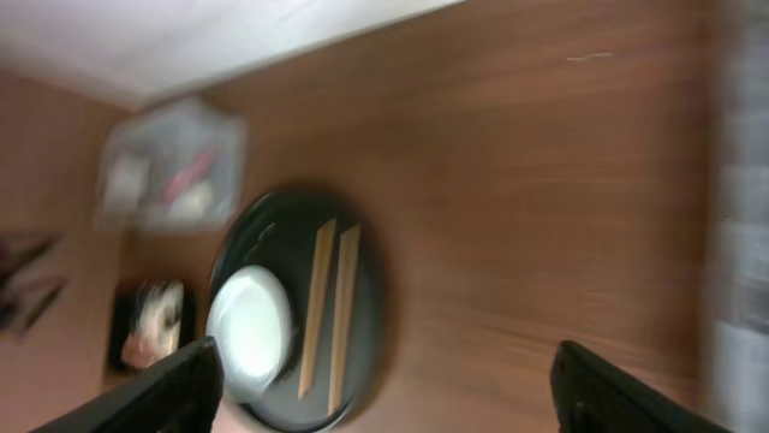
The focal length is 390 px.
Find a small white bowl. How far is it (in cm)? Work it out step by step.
Location: (249, 316)
Edge pixels: (233, 276), (270, 381)
Apparent span = sqrt((270 - 233)**2 + (381 - 276)**2) = 111 px
Physical span ~ 18.5 cm
Depth = focal length * physical span / apparent span = 390 * 18.5 / 111 = 65.0 cm
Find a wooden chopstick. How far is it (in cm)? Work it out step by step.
Location: (325, 238)
Edge pixels: (305, 393), (327, 222)
Apparent span = sqrt((327 - 305)**2 + (393 - 222)**2) = 172 px
Physical span ~ 24.2 cm
Depth = focal length * physical span / apparent span = 390 * 24.2 / 172 = 54.9 cm
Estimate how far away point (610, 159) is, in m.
0.381
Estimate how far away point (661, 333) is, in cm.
33.7
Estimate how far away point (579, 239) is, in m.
0.386
